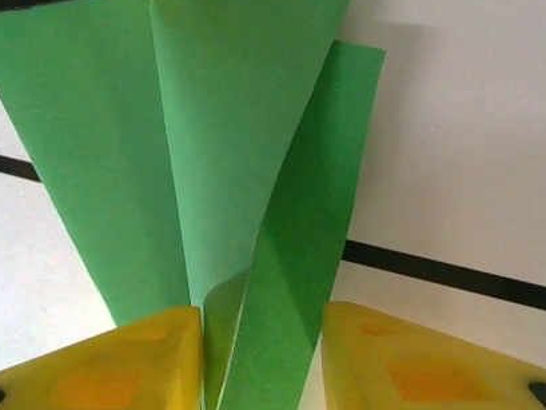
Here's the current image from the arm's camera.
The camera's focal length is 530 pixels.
> How far do the arm's fingertips sit from the green paper near (307, 219)?
2.2 centimeters
